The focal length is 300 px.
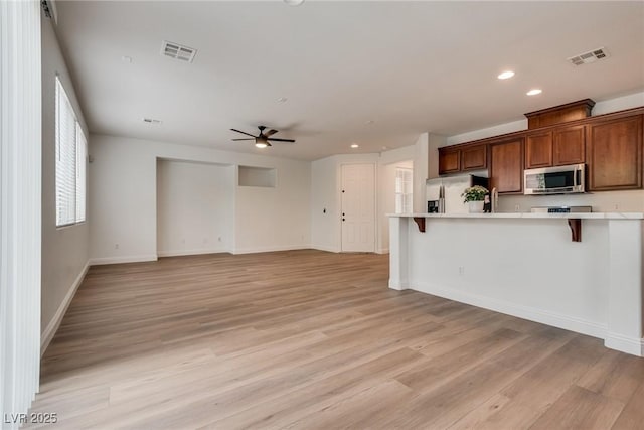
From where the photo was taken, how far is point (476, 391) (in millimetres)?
1896

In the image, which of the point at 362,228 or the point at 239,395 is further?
the point at 362,228

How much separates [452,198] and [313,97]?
335 cm

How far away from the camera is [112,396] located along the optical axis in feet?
6.04

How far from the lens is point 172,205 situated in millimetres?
7730

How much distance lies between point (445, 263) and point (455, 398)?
238 cm

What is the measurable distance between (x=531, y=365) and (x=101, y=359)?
3284mm

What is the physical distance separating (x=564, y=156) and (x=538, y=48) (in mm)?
2311

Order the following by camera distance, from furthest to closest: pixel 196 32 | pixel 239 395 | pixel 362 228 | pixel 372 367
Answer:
pixel 362 228 → pixel 196 32 → pixel 372 367 → pixel 239 395

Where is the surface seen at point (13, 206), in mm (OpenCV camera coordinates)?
(-1622, -42, 1566)

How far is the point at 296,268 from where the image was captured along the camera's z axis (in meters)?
6.04

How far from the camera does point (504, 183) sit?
534cm

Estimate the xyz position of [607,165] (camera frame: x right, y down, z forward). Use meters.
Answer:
(4.01, -0.69, 4.18)

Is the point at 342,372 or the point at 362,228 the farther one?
the point at 362,228

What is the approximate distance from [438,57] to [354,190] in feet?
17.5

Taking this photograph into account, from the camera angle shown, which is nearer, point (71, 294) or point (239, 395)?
point (239, 395)

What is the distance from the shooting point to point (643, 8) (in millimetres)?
2438

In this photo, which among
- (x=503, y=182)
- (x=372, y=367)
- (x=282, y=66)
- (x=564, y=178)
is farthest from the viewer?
(x=503, y=182)

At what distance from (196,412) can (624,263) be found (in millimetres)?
3373

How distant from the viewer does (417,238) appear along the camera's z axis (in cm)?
437

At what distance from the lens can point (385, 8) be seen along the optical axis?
244 cm

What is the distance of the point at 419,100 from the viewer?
4406 mm

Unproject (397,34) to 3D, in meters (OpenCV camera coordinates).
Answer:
(0.71, -1.69, 2.80)
